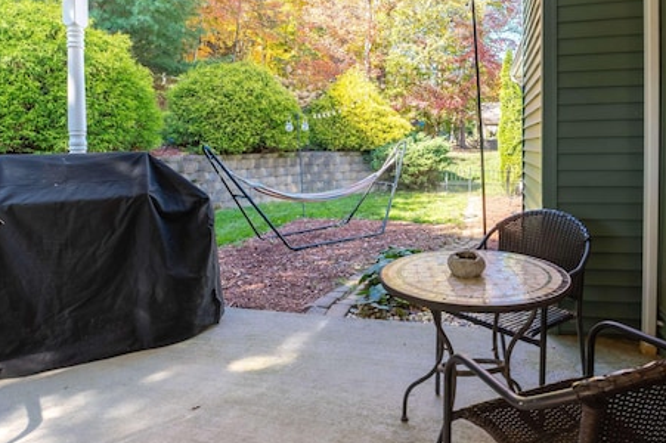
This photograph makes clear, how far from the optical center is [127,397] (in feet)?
7.32

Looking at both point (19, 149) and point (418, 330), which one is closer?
point (418, 330)

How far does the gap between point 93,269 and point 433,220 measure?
5.07 metres

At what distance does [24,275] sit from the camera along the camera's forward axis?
7.93ft

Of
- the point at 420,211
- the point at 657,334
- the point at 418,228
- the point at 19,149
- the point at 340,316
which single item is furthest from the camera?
the point at 420,211

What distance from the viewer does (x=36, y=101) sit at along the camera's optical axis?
16.5ft

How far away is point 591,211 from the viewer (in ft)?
8.72

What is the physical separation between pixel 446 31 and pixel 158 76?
6246 millimetres

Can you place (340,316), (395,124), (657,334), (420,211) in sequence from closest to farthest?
(657,334) → (340,316) → (420,211) → (395,124)

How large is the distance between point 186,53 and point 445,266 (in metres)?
10.5

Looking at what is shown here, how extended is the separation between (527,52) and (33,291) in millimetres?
3413

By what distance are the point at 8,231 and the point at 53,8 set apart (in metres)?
4.04

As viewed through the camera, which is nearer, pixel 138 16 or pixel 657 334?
pixel 657 334

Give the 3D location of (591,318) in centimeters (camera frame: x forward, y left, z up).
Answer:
(274, -142, -53)

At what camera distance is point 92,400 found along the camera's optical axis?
2211mm

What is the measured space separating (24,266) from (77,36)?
2211 millimetres

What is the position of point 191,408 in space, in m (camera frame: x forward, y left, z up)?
(2.13, 0.57, -0.75)

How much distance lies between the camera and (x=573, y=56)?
2594mm

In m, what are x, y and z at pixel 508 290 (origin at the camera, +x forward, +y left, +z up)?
(1.63, -0.57, -0.22)

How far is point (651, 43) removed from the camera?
2362 millimetres

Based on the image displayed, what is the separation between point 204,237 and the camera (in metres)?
2.85

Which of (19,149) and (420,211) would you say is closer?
(19,149)

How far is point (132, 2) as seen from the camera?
366 inches
